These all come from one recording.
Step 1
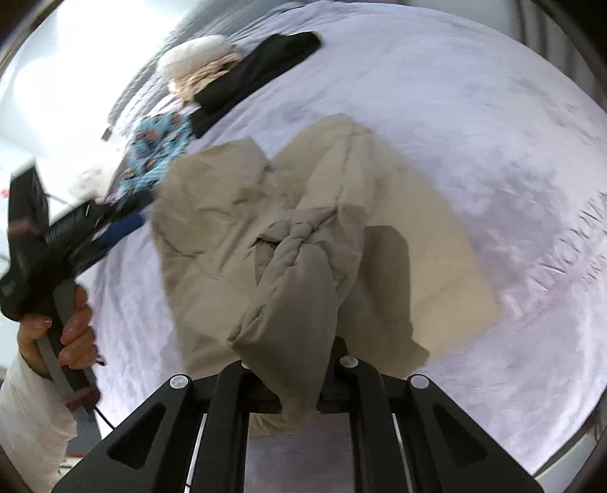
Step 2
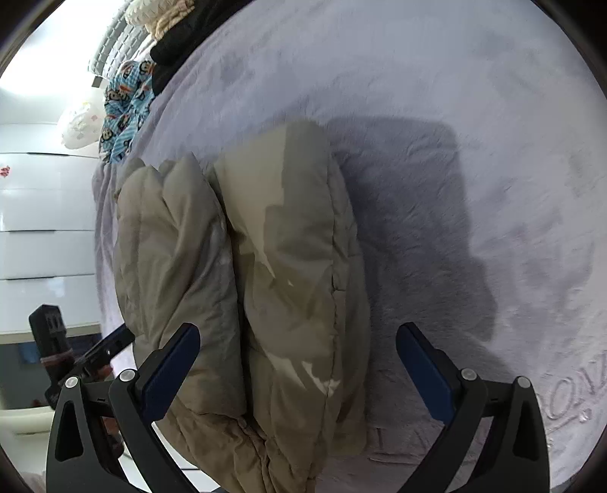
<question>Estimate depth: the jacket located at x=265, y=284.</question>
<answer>116mm.</answer>
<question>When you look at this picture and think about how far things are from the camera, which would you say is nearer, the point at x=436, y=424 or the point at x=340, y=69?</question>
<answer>The point at x=436, y=424.</answer>
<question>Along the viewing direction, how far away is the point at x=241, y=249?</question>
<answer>136mm.</answer>
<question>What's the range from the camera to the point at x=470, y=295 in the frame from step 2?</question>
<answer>105mm.</answer>
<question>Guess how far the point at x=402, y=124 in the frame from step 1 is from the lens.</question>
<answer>260mm.</answer>
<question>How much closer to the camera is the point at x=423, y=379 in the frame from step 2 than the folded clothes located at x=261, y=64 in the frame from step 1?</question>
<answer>446mm.</answer>
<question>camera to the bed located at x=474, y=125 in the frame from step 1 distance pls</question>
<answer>203mm.</answer>
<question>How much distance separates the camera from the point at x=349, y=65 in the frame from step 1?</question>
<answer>376mm.</answer>
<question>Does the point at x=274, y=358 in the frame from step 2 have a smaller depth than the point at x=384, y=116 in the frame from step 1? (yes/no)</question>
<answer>Yes.</answer>
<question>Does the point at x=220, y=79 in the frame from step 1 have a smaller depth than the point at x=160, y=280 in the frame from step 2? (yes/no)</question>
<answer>No.</answer>
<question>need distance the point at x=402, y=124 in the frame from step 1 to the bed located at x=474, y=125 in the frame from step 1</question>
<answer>106mm.</answer>
